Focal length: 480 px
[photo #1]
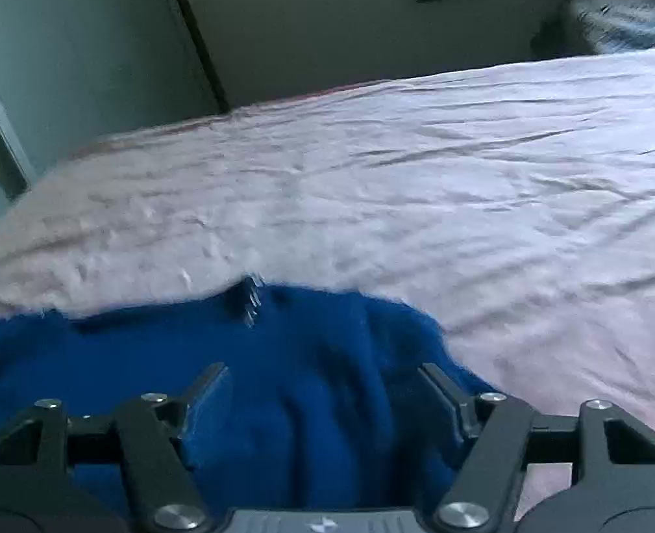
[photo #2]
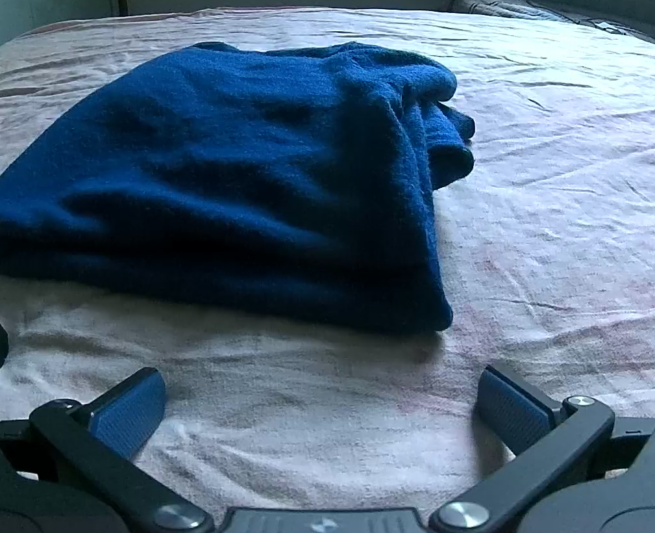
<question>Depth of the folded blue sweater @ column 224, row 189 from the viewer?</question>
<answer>~19.9 cm</answer>
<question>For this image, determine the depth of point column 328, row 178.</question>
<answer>~19.4 cm</answer>
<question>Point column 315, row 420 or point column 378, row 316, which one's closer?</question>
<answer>Point column 315, row 420</answer>
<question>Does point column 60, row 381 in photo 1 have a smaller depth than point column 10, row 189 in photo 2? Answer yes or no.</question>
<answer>No</answer>
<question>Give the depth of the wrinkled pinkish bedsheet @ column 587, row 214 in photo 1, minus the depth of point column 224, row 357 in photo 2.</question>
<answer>10.7 cm</answer>
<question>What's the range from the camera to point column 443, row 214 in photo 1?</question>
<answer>~30.8 cm</answer>
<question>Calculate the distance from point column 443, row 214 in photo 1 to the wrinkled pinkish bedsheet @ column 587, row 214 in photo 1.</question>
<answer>~9.4 cm</answer>
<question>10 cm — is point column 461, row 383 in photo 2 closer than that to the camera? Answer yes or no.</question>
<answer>No</answer>
